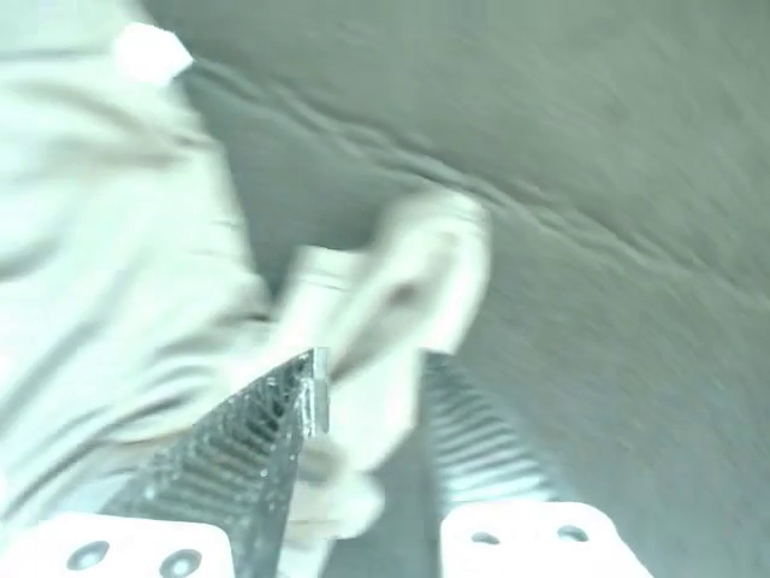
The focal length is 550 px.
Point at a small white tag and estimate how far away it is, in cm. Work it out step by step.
Pixel: (150, 53)
Edge pixels: (129, 75), (171, 32)
Span in the image = √((171 - 129)² + (75 - 32)²) = 60 px
True span ≈ 2.4 cm
Distance = focal length × true span / span in the image = 550 × 2.4 / 60 = 22.0 cm
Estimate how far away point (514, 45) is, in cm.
20.8
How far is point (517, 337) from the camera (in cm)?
22.6
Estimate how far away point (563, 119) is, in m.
0.21
